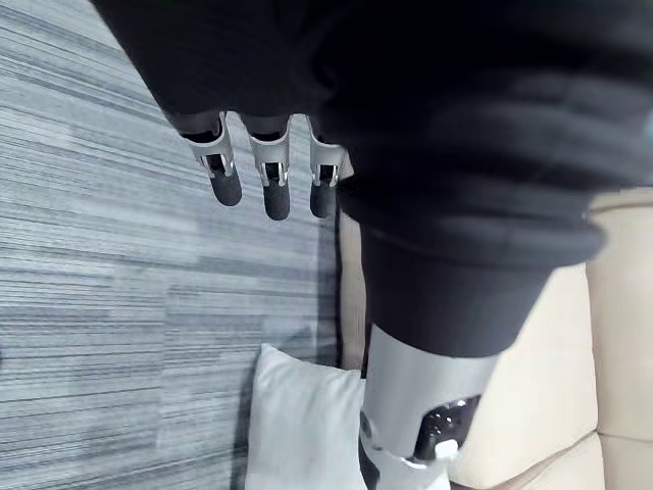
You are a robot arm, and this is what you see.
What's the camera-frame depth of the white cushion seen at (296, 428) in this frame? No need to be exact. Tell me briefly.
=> Depth: 518 millimeters.
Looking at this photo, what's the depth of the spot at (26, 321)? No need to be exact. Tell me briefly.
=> Close to 414 millimeters.
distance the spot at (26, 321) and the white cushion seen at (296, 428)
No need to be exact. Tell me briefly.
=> Roughly 420 millimeters.
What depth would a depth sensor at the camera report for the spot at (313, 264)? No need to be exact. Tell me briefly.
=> The camera is 708 millimeters from the spot at (313, 264).
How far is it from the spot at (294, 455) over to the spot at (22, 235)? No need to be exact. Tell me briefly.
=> roughly 516 millimeters
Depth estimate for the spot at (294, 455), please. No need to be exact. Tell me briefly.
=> 508 millimeters, roughly.
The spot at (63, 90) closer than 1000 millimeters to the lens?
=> yes
